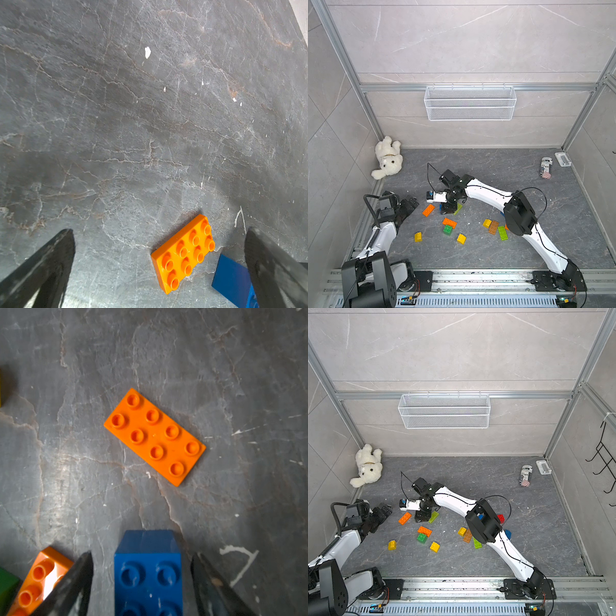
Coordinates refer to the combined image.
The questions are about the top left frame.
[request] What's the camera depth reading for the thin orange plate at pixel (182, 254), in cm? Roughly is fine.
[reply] Depth: 16 centimeters.
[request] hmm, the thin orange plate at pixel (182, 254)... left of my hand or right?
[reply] Right, that's it.
